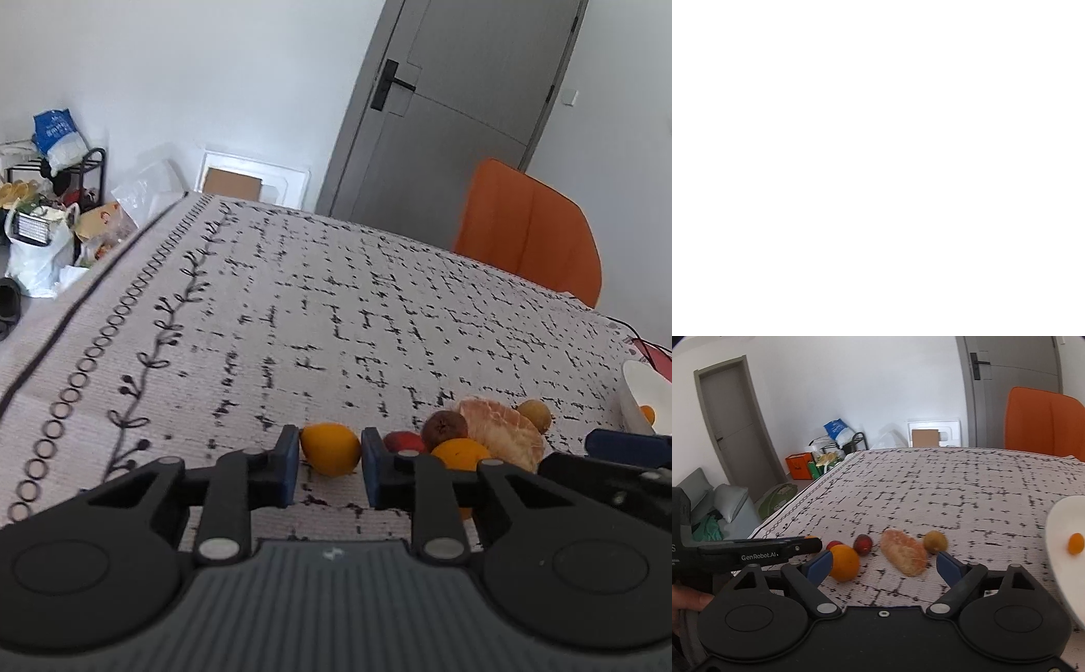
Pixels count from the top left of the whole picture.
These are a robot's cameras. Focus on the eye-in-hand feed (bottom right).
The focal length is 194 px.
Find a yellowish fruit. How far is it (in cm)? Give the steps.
Pixel: (935, 542)
Edge pixels: (923, 544), (947, 538)
Span in the image = sqrt((947 - 923)**2 + (544 - 538)**2) = 25 px
Actual span ~ 2.6 cm
Depth = focal length * actual span / span in the image = 194 * 2.6 / 25 = 20.2 cm
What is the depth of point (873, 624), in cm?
5.1
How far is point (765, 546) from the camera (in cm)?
13.8
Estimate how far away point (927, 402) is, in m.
1.43
